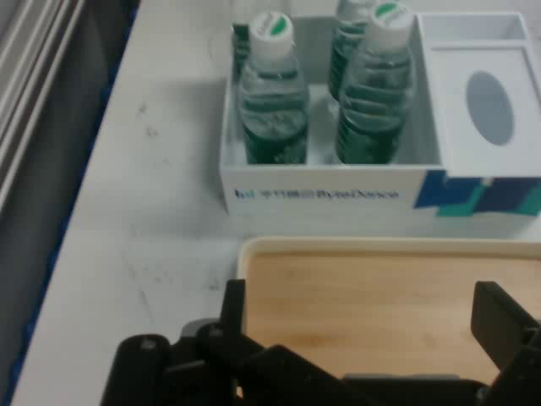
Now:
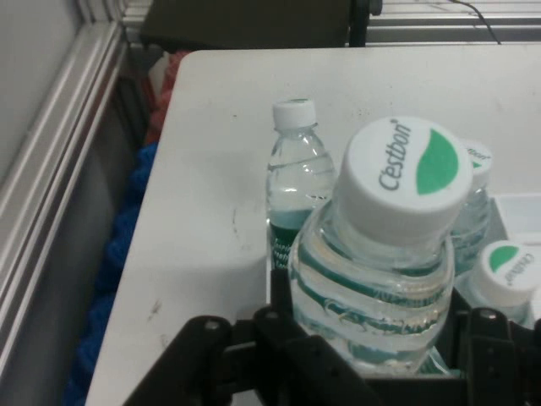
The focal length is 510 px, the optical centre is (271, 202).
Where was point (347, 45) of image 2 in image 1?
out of view
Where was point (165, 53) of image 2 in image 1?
out of view
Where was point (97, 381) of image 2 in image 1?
[95, 157]
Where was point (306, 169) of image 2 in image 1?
out of view
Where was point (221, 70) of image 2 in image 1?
out of view
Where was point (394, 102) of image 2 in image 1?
out of view
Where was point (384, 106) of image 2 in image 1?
out of view
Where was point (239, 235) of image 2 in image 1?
[214, 56]
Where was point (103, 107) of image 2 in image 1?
out of view
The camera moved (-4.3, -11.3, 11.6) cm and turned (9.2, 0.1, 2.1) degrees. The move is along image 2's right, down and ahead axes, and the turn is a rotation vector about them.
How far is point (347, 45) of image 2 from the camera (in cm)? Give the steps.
In image 1: out of view, so can't triangulate
Depth by eye: about 83.3 cm
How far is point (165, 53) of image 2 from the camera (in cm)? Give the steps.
In image 1: out of view, so can't triangulate
Depth by eye: about 91.5 cm
